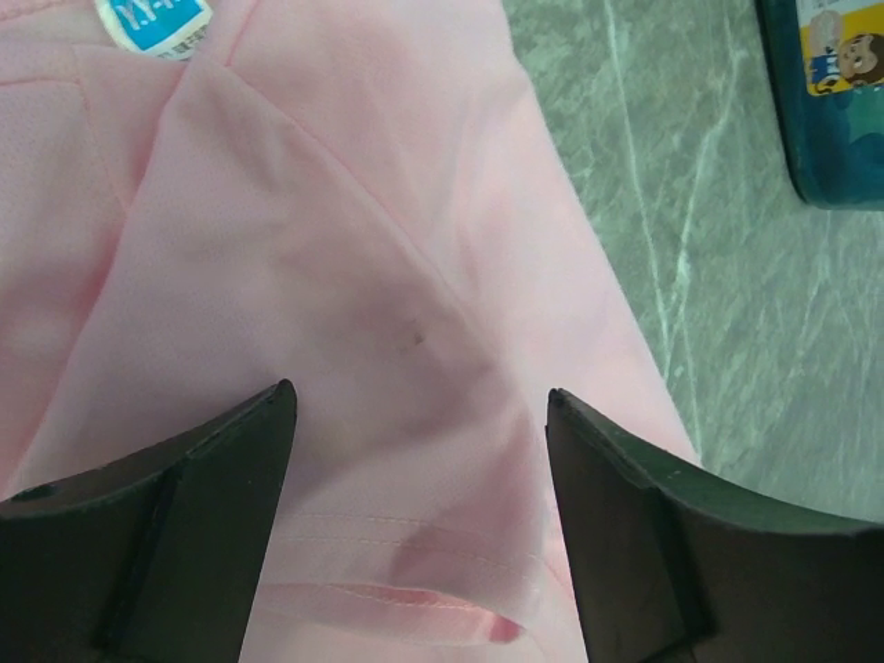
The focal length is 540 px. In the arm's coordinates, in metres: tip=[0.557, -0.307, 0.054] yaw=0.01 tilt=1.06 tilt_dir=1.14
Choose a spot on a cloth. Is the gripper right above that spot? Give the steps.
Cloth: at (401, 276)
Spot straight below the gripper: (379, 393)
Offset right in the image ≈ 0.002 m
Offset up in the image ≈ 0.035 m
Image right, in the arm's axes = (cos(yaw), sin(yaw)) = (cos(0.01), sin(0.01)) = (1.000, 0.010)
Image up, in the arm's axes = (-sin(yaw), cos(yaw)) = (-0.010, 1.000)
Move = offset right * image right + offset up * image up = 0.002 * (1.000, 0.010) + 0.035 * (-0.010, 1.000) = (0.002, 0.035) m
New position = tip + move = (0.557, -0.307) + (0.002, 0.035) = (0.559, -0.272) m
Distance to move = sqrt(0.002^2 + 0.035^2) = 0.035 m
Lined up (within 0.02 m)? 0.035 >= 0.02, so no
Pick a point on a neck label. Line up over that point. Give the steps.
Neck label: at (155, 21)
Spot straight below the gripper: (379, 393)
Offset right in the image ≈ -0.065 m
Offset up in the image ≈ 0.092 m
Image right, in the arm's axes = (cos(yaw), sin(yaw)) = (cos(0.01), sin(0.01)) = (1.000, 0.010)
Image up, in the arm's axes = (-sin(yaw), cos(yaw)) = (-0.010, 1.000)
Move = offset right * image right + offset up * image up = -0.065 * (1.000, 0.010) + 0.092 * (-0.010, 1.000) = (-0.066, 0.091) m
New position = tip + move = (0.557, -0.307) + (-0.066, 0.091) = (0.491, -0.216) m
Distance to move = sqrt((-0.066)^2 + 0.091^2) = 0.112 m
Lined up before moving (within 0.02 m)? 0.112 >= 0.02, so no
